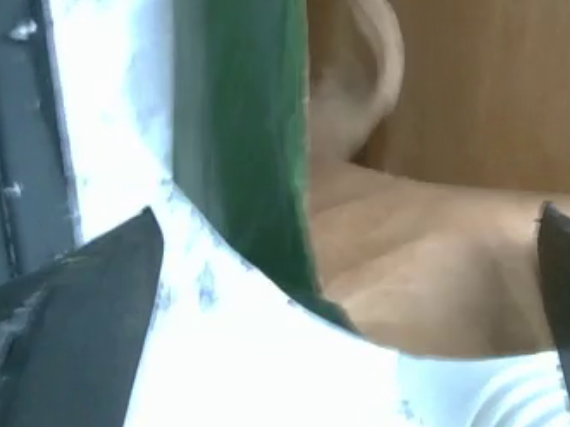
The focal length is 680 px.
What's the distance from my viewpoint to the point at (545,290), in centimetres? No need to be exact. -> 14 cm.
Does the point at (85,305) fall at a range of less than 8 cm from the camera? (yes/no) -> No.
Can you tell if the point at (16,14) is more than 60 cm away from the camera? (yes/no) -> No.
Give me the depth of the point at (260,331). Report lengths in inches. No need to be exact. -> 16 in.
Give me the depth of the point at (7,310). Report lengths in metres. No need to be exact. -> 0.10 m.
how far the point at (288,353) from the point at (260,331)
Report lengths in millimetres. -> 23 mm.
